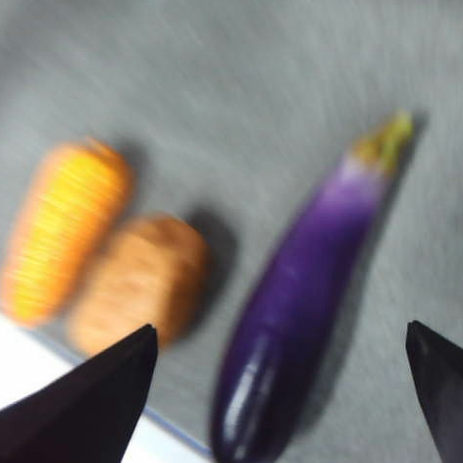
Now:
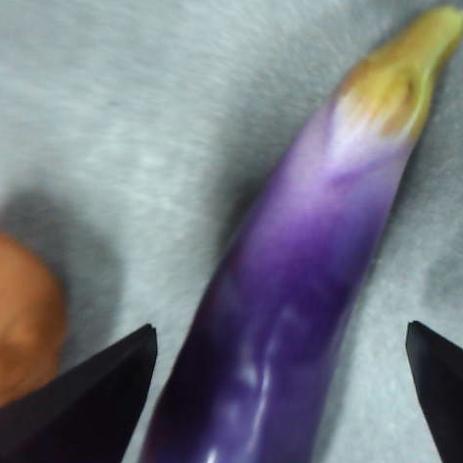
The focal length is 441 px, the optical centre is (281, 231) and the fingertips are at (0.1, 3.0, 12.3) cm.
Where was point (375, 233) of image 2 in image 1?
[367, 223]
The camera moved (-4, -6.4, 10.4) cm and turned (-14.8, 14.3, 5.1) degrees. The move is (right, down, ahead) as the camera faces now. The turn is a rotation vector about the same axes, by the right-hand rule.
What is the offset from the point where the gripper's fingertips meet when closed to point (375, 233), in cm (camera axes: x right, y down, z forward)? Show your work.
Same point in image 1: (367, 223)
Lens distortion: small
Corrected for the turn = (367, 223) rotated by (14.8, -14.3, -5.1) degrees = (250, 104)
Parallax in y = 104 − 233 = -129 px
Pixels from centre = 104 − 231 = -127 px
Depth = (focal length × move down − pixels from centre × move ahead) / parallax = (441 × (-6.4) − (-127) × 10.4) / (-129) = (-2822.4 − (-1320.8)) / (-129) = -1501.6 / (-129) = 11.6 cm
Right of the camera = (x − centre x) × depth / focal length = (375 − 281) × 11.6 / 441 = 2.5 cm
Down from the camera = (y − centre y) × depth / focal length = (233 − 231) × 11.6 / 441 = 0.1 cm
Offset = (right, down, depth) − fingertips = (2.5, 0.1, 11.6) − (0.1, 3.0, 12.3) = (2.4, -2.9, -0.7) cm
Between the fingers? no
